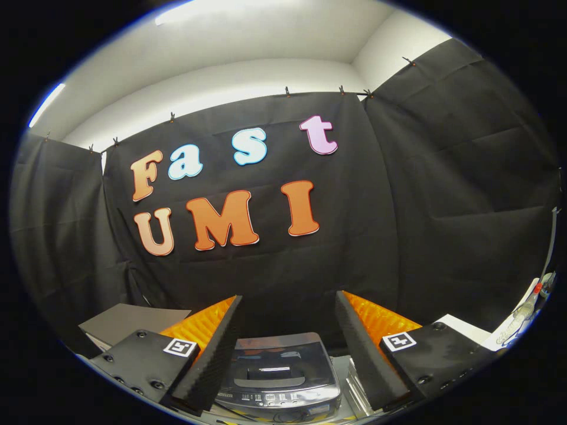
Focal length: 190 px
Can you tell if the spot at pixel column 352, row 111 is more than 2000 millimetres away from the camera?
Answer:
Nope.
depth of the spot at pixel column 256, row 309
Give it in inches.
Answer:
Its depth is about 39 inches.
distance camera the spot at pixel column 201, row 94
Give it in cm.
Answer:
I'd estimate 112 centimetres.
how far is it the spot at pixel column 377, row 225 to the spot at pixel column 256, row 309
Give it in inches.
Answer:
roughly 37 inches
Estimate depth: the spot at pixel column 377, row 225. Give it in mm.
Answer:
1034 millimetres or so.
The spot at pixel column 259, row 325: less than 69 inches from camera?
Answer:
Yep.
